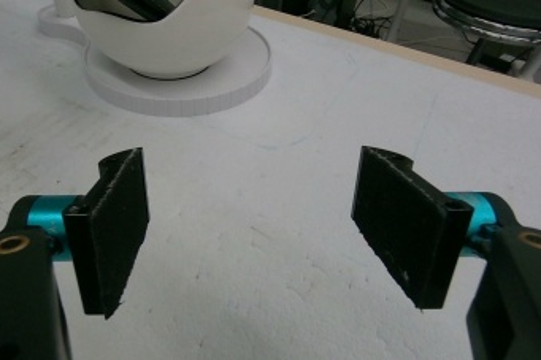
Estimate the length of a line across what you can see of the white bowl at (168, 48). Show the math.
Actual size ≈ 11.0 cm
Edge pixels: (90, 42), (239, 37)
Size in pixels = sqrt((239 - 90)^2 + (42 - 37)^2) = 149 px
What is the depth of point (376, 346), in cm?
15.4
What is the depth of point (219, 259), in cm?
18.2
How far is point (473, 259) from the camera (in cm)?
18.6
